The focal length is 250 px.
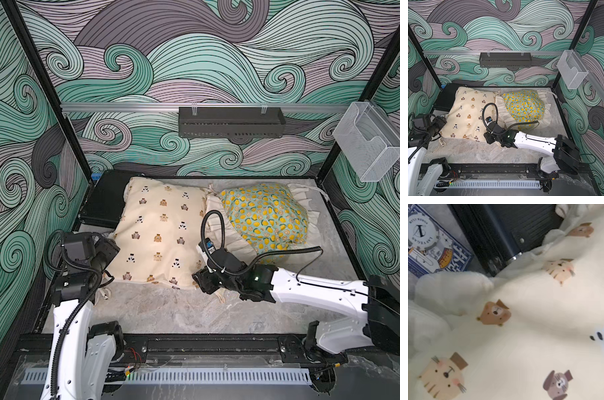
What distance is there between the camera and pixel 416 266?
0.855ft

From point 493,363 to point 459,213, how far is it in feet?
0.676

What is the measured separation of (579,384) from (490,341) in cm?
7.4

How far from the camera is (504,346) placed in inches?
6.69

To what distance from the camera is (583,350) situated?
0.195 m

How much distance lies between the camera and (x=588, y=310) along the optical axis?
0.692 ft

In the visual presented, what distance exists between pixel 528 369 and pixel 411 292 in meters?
0.163

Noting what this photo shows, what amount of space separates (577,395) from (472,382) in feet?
0.261

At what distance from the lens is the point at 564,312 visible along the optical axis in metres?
0.201

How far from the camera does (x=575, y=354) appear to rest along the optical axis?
0.189m

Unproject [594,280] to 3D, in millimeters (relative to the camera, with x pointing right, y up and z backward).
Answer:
(75, 17, -218)

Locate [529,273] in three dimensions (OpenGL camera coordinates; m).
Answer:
(0.018, 0.021, -0.202)

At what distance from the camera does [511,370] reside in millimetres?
167

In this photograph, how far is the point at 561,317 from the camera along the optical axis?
0.653ft

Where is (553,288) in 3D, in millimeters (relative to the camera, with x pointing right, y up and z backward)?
(37, 9, -200)

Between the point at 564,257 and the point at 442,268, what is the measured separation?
0.133 meters

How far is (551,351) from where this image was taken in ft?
0.594
